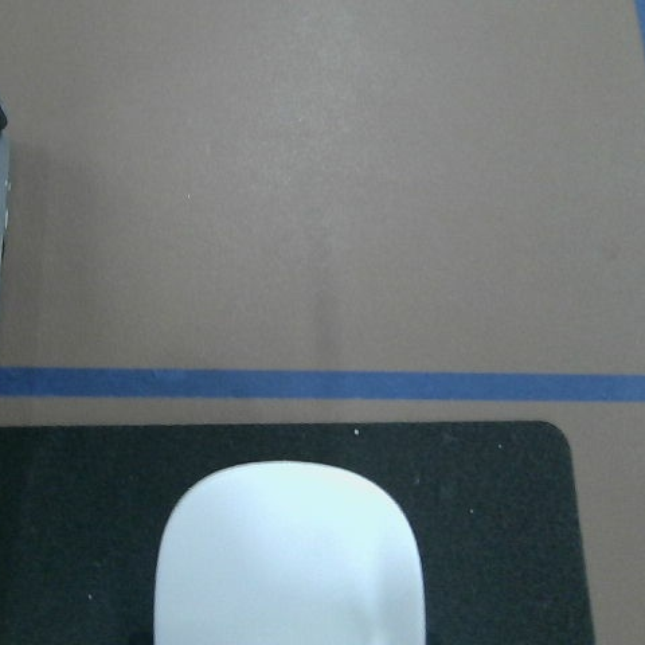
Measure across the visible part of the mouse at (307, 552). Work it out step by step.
Real span ≈ 6.8 cm
Opposite edges: (159, 552), (418, 552)
Span in pixels = 418 − 159 = 259 px
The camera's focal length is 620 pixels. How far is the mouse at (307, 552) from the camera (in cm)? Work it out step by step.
Depth = focal length × real span / span in pixels = 620 × 6.8 / 259 = 16.3 cm
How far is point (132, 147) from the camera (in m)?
0.23
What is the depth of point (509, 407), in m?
0.22
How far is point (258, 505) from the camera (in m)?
0.16
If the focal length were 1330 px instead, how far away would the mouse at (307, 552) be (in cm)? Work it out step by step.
Depth = focal length × real span / span in pixels = 1330 × 6.8 / 259 = 34.9 cm
